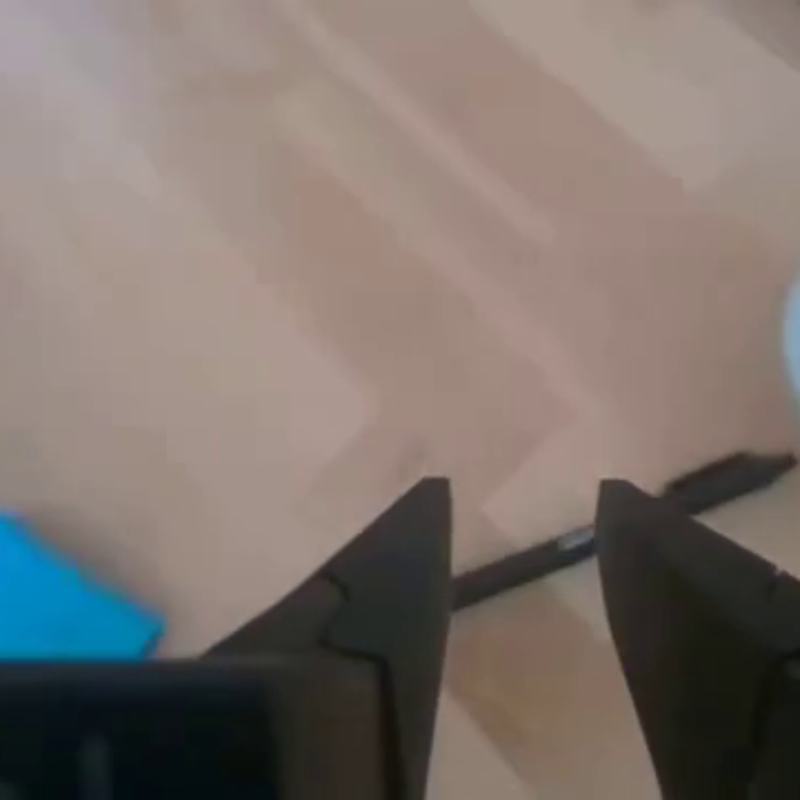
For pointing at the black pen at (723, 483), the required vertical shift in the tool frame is down.
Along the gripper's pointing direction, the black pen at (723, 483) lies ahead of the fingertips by 11.4 cm.
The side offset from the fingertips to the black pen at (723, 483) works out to 7.1 cm right.
